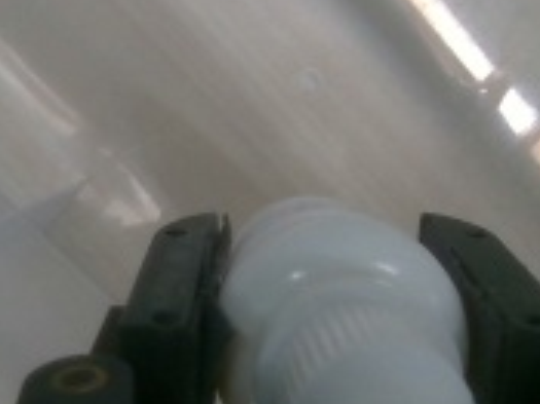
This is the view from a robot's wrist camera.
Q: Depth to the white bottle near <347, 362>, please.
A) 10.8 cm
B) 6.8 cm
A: B)
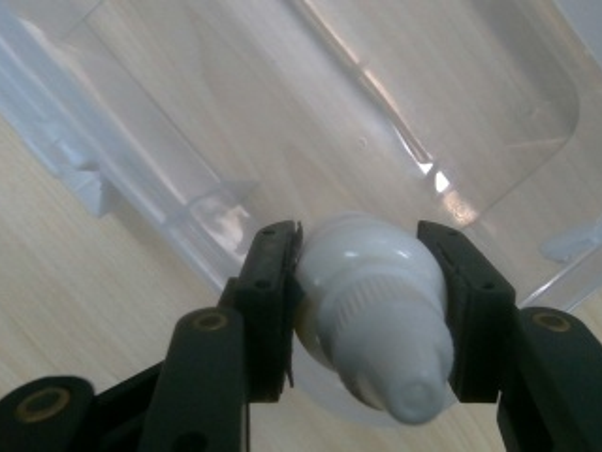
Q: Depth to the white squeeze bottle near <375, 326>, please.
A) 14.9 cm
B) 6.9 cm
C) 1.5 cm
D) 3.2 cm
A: B)
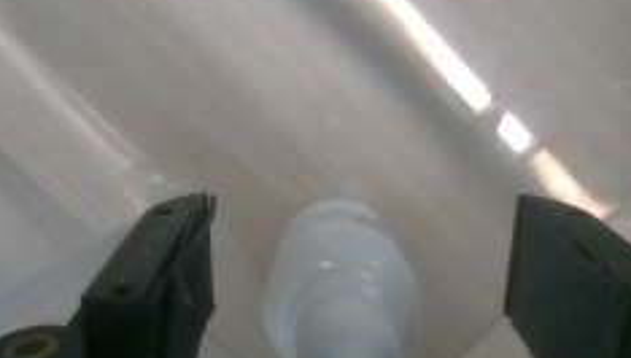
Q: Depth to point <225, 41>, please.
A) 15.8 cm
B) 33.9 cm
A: A)
